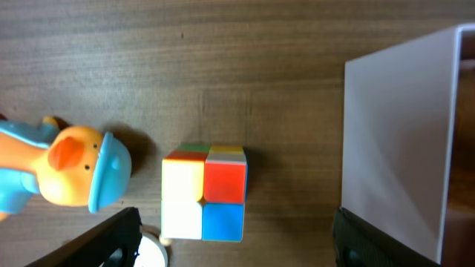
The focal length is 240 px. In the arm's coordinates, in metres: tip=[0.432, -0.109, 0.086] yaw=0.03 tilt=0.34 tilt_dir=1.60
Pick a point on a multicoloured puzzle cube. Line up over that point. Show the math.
Multicoloured puzzle cube: pixel (203, 169)
Going straight down, the gripper lands at: (236, 182)
Gap right in the image ≈ -0.020 m
Gap up in the image ≈ 0.008 m
Image right, in the arm's axes = (cos(yaw), sin(yaw)) = (cos(0.03), sin(0.03)) = (1.000, 0.030)
Image up, in the arm's axes = (-sin(yaw), cos(yaw)) = (-0.030, 1.000)
Move = gap right × image right + gap up × image up = -0.020 × (1.000, 0.030) + 0.008 × (-0.030, 1.000) = (-0.020, 0.007) m
Goal = tip + move = (0.432, -0.109) + (-0.020, 0.007) = (0.412, -0.102) m
Distance to move = √((-0.020)² + 0.007²) = 0.021 m
Lined up before moving (within 0.02 m)? 0.021 ≥ 0.02, so no
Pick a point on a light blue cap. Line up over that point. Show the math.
Light blue cap: pixel (111, 176)
Going straight down, the gripper lands at: (236, 182)
Gap right in the image ≈ -0.081 m
Gap up in the image ≈ -0.001 m
Image right, in the arm's axes = (cos(yaw), sin(yaw)) = (cos(0.03), sin(0.03)) = (1.000, 0.030)
Image up, in the arm's axes = (-sin(yaw), cos(yaw)) = (-0.030, 1.000)
Move = gap right × image right + gap up × image up = -0.081 × (1.000, 0.030) + (-0.001) × (-0.030, 1.000) = (-0.081, -0.003) m
Goal = tip + move = (0.432, -0.109) + (-0.081, -0.003) = (0.351, -0.112) m
Distance to move = √((-0.081)² + (-0.003)²) = 0.081 m
Lined up before moving (within 0.02 m)? 0.081 ≥ 0.02, so no
